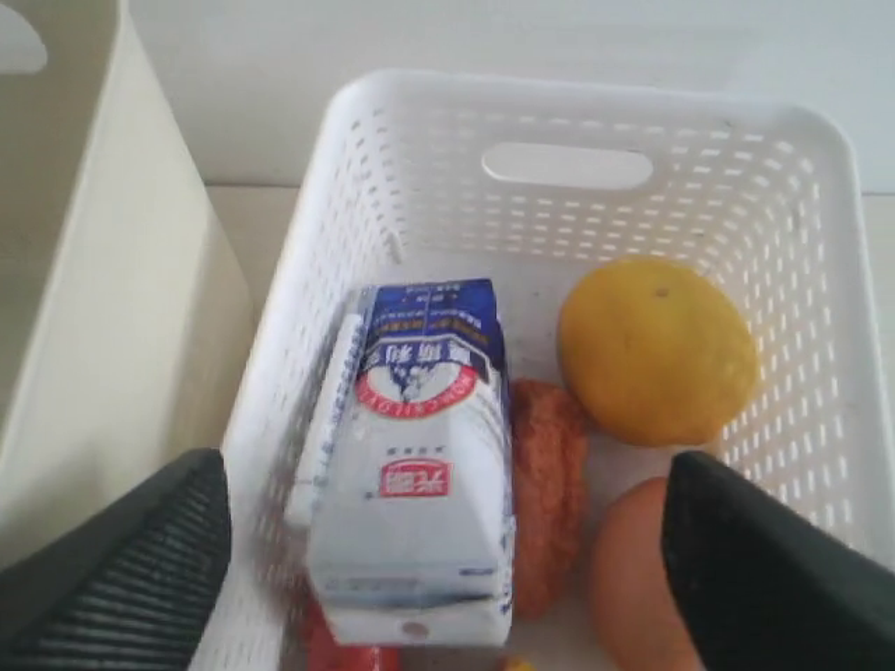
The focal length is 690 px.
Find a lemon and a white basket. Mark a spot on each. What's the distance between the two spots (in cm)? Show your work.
Lemon: pixel (657, 348), depth ~ 20.0 cm
White basket: pixel (747, 199), depth ~ 21.6 cm
Offset in the image plane ~ 5.6 cm
Depth offset = 21.6 - 20.0 = 1.6 cm
Distance = sqrt(offset in the image plane**2 + depth offset**2) = sqrt(5.6**2 + 1.6**2) = 5.8 cm
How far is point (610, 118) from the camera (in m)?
0.201
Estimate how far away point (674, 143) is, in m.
0.205
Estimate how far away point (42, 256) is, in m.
0.279
